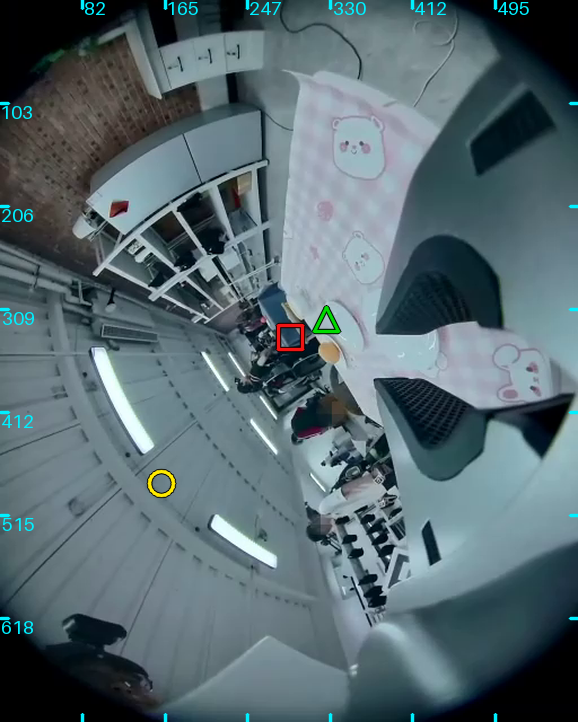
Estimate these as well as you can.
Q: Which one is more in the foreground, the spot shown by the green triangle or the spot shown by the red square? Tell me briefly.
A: The spot shown by the green triangle is closer to the camera.
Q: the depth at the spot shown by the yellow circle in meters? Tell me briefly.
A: The spot shown by the yellow circle sits about 1.43 m away.
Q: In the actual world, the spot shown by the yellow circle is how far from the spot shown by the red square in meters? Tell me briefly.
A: They're about 2.26 m apart.
